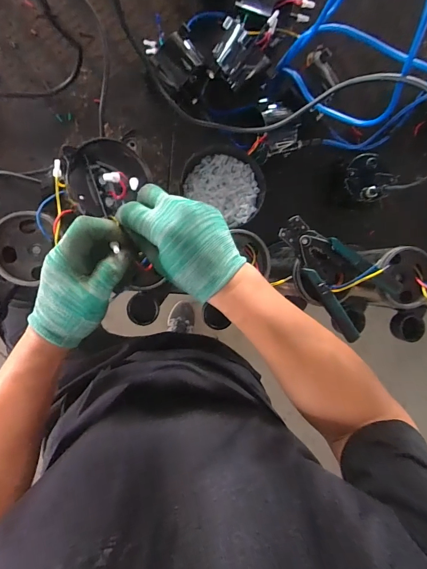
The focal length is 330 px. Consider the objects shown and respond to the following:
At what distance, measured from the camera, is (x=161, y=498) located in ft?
0.811

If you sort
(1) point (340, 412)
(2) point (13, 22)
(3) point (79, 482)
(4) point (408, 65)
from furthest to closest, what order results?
(2) point (13, 22) > (4) point (408, 65) > (1) point (340, 412) > (3) point (79, 482)

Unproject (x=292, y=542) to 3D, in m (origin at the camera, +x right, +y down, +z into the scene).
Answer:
(0.050, 0.162, 0.209)

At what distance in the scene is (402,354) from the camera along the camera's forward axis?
1615 millimetres

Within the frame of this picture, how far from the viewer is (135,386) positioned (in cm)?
40.4

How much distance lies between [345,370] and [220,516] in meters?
0.197

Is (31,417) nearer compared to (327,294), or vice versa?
(31,417)

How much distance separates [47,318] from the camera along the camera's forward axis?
0.326m

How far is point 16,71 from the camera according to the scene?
1.821 ft

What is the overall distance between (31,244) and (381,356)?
174.2cm

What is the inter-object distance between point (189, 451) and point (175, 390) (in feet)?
0.334

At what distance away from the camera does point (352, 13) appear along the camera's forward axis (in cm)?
70.4

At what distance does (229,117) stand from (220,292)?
40.3cm

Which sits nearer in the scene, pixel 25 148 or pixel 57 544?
pixel 57 544

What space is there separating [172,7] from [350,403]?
690 millimetres

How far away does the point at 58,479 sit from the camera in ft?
0.900

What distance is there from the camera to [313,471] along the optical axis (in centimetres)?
27.6

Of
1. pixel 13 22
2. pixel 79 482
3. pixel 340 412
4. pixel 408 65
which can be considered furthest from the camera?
pixel 13 22

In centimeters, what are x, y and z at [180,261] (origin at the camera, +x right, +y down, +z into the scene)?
(-3.3, -2.3, 32.9)

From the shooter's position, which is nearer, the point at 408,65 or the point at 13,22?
the point at 408,65

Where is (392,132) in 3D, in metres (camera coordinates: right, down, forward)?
(0.356, -0.302, 0.661)

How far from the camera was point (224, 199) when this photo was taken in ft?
1.947

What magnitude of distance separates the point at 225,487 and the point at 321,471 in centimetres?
8.7
